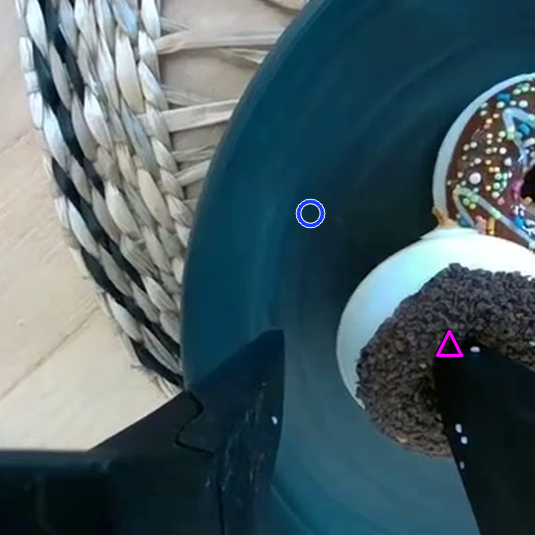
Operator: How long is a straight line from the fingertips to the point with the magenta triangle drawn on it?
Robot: 1.0 inches.
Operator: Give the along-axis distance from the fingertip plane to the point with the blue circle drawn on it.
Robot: 0.7 inches.
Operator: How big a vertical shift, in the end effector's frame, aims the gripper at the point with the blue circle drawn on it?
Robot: Up by 1.1 inches.
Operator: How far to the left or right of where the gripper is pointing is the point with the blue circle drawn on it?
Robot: Left by 0.3 inches.
